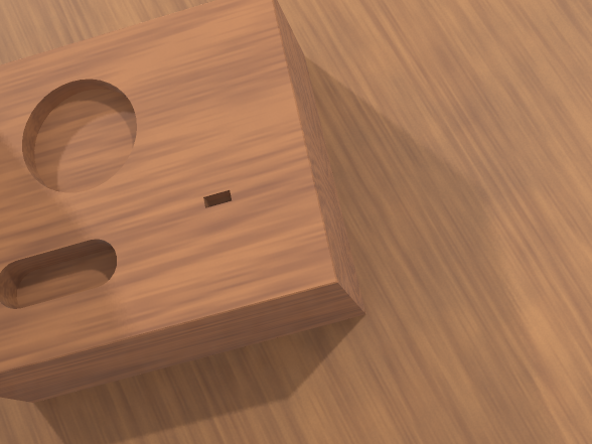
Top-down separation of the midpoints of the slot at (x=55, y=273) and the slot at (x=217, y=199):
3 in
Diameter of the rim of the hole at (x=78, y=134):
2 in
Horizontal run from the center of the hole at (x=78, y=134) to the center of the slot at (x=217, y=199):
3 in
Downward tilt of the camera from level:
69 deg
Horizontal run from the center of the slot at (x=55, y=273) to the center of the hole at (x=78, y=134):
2 in
